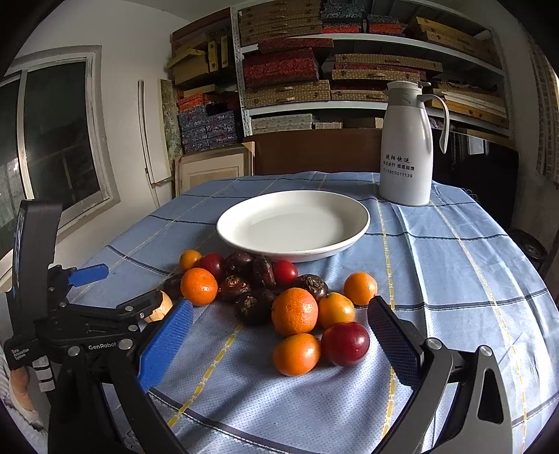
Q: Estimate the camera's range to the spot at x=440, y=324. Give it in centimetres. No need to be exact. Answer in a sentence.
A: Seen from the camera, the spot at x=440, y=324 lies at a depth of 17 cm.
Q: Say the depth of the spot at x=124, y=158. Give it in centimetres. No need to be exact. Answer in a sentence.
A: In this image, the depth of the spot at x=124, y=158 is roughly 106 cm.
Q: Camera-to-spot at x=315, y=379 range? Give it in centimetres. No need to be exact. Answer in a sentence.
A: Seen from the camera, the spot at x=315, y=379 lies at a depth of 15 cm.
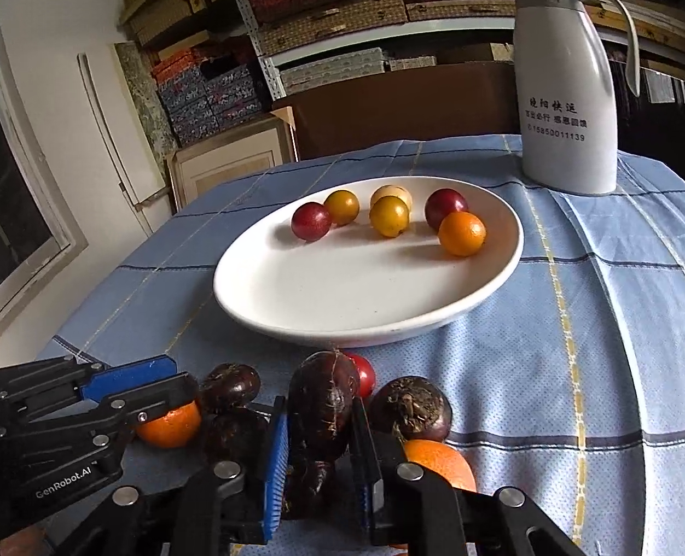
Q: Estimate the camera's range to the spot at x=315, y=274. Give it in centimetres. No need to be exact. Answer in a sentence.
A: Seen from the camera, the spot at x=315, y=274 lies at a depth of 29 cm.
Q: Say the depth of the spot at x=294, y=338. Give it in centimetres. No need to be exact. Answer in a sentence.
A: In this image, the depth of the spot at x=294, y=338 is roughly 19 cm.
Q: Camera-to-spot at x=80, y=290 range? Give it in centimetres. No need to be exact. Answer in a sentence.
A: Seen from the camera, the spot at x=80, y=290 lies at a depth of 103 cm.
